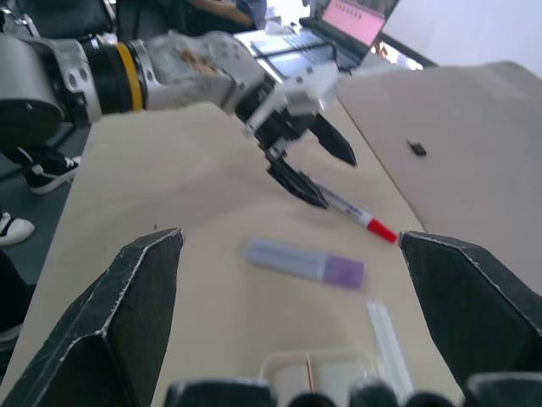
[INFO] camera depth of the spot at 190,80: 30.3 cm.
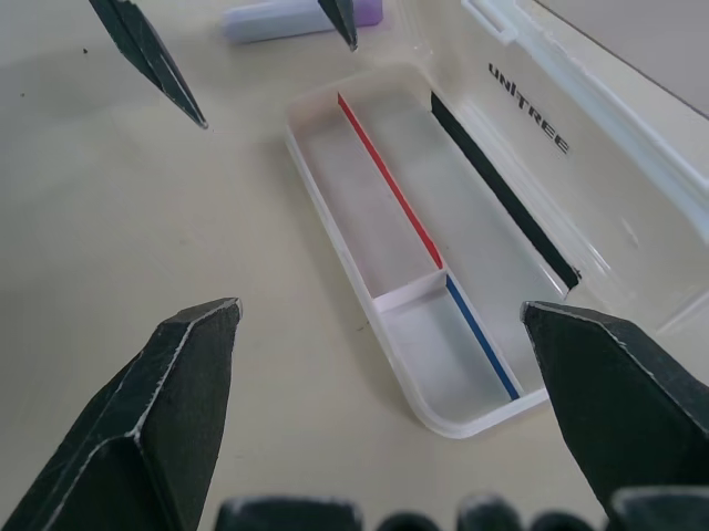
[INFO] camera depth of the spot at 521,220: 21.4 cm.
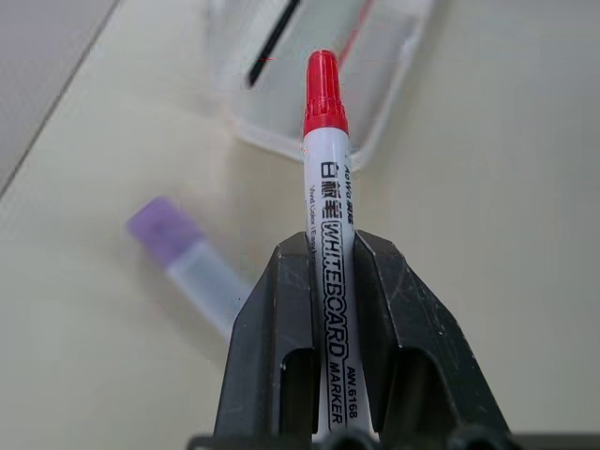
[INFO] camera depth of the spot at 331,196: 9.5 cm.
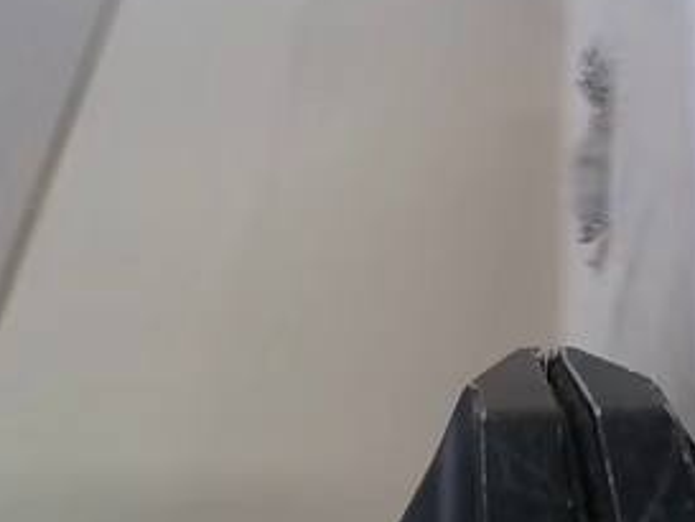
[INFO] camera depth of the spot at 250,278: 22.9 cm.
